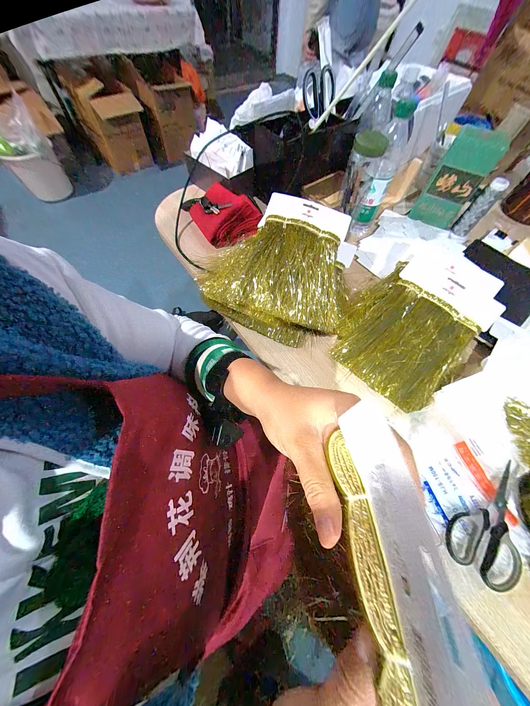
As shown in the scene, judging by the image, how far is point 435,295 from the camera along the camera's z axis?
1.247ft

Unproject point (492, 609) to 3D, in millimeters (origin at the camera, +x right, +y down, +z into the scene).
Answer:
(264, 298, 258)

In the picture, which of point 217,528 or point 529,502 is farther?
point 529,502

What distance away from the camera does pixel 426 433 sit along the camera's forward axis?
1.099 feet

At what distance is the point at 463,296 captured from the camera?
38.1 centimetres

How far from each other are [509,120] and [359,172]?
542 mm

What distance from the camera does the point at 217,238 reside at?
0.53 meters

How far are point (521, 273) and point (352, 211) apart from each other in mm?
363

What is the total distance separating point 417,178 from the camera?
63.4 centimetres

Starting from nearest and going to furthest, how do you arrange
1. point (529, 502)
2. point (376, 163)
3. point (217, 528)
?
point (217, 528) < point (529, 502) < point (376, 163)

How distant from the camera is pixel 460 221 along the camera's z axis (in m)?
0.55

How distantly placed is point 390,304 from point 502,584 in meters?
0.39

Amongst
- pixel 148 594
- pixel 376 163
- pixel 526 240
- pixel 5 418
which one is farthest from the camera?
pixel 526 240

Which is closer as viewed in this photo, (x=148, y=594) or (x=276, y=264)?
(x=148, y=594)

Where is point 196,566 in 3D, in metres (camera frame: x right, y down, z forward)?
(-0.061, 0.192, 0.201)

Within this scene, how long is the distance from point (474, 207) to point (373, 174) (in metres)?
0.27

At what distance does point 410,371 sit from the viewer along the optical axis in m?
0.37

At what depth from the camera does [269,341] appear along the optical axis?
1.376 feet

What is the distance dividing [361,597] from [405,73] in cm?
83.0

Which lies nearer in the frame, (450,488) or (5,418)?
(5,418)

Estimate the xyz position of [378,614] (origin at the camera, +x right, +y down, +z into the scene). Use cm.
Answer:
(5.9, 13.6, 11.6)

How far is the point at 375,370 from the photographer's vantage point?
0.38m

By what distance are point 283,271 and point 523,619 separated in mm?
542
